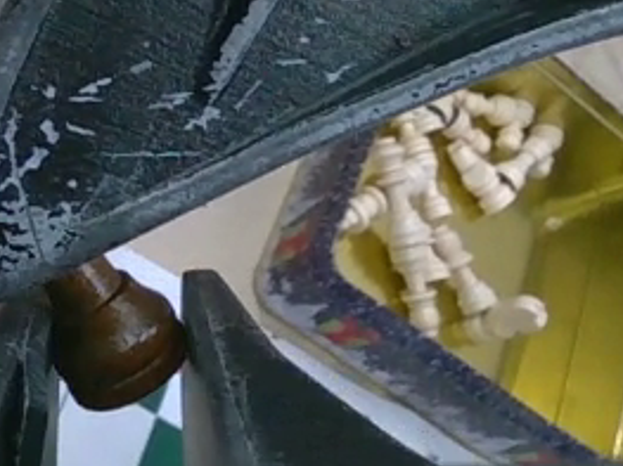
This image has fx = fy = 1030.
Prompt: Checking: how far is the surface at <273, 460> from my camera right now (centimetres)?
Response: It's about 8.1 cm away.

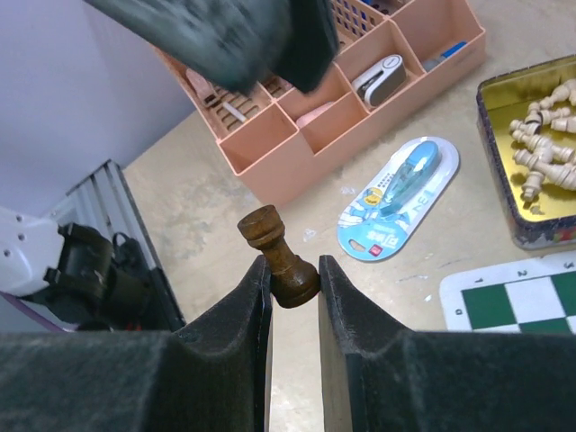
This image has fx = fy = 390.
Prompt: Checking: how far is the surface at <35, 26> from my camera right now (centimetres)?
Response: It's about 52.2 cm away.

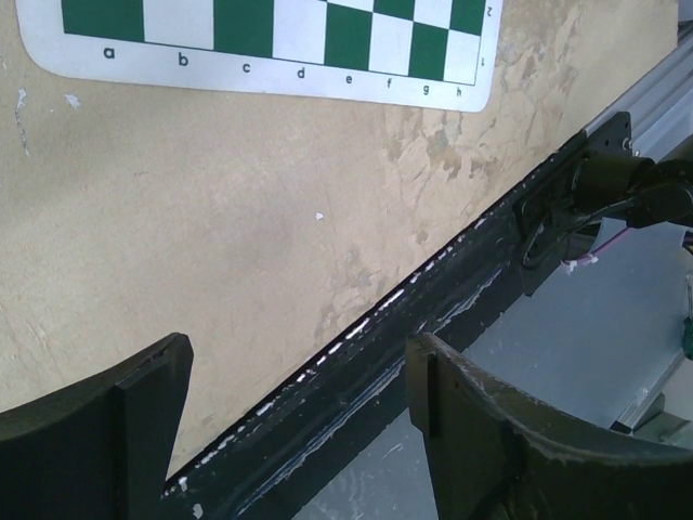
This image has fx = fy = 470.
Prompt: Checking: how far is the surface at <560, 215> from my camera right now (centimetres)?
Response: It's about 49.0 cm away.

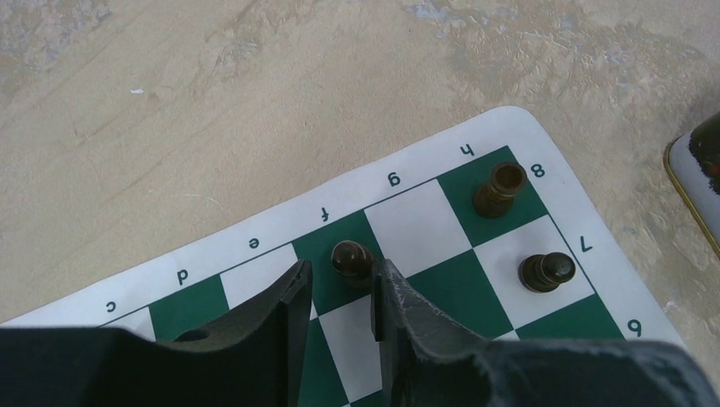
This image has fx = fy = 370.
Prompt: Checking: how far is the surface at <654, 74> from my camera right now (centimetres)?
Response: It's about 17.5 cm away.

